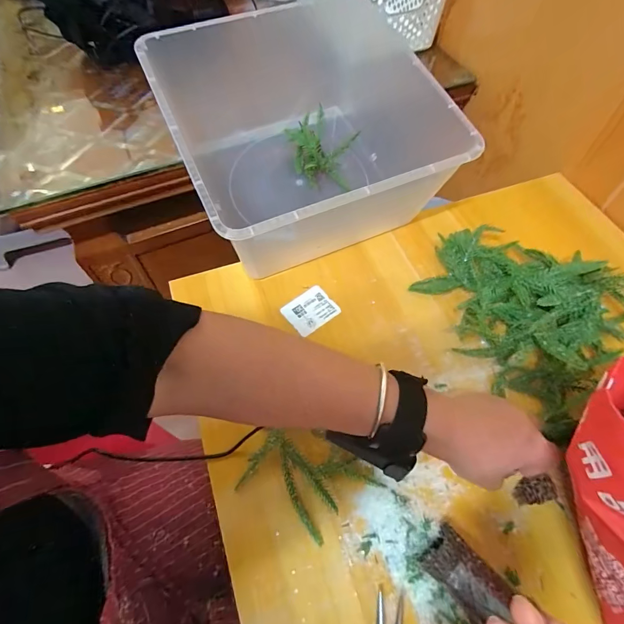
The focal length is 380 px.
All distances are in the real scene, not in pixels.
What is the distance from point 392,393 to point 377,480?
11.3 cm

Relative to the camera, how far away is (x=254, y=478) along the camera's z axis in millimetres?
360

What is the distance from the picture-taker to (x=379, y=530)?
13.11 inches

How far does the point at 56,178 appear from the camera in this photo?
548 mm

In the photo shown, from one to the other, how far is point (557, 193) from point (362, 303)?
0.347 meters

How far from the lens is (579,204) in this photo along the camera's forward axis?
1.761 feet

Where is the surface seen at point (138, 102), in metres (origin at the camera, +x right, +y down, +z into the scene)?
(-0.296, -0.358, 0.647)

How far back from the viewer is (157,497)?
1.303 ft

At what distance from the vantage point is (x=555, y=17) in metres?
0.673

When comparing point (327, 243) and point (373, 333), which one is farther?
point (327, 243)

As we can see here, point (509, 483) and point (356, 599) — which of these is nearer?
point (356, 599)

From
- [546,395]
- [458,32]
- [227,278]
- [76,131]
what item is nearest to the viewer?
[546,395]

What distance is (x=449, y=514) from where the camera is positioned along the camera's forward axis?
0.344 m

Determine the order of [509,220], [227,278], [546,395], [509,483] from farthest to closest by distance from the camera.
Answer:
1. [509,220]
2. [227,278]
3. [546,395]
4. [509,483]

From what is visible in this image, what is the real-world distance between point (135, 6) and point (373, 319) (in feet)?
2.358

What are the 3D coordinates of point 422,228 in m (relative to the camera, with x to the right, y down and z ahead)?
(0.154, -0.116, 0.528)

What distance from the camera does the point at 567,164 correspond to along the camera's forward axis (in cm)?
65.0

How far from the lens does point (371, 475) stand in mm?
339

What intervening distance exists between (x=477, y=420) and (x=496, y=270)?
0.240 m

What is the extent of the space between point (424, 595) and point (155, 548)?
0.838 ft

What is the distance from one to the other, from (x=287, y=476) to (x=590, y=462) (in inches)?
9.11

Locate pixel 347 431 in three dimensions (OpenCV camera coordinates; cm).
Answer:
(2.5, 8.6, 27.3)

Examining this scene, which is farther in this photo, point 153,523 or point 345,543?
point 153,523
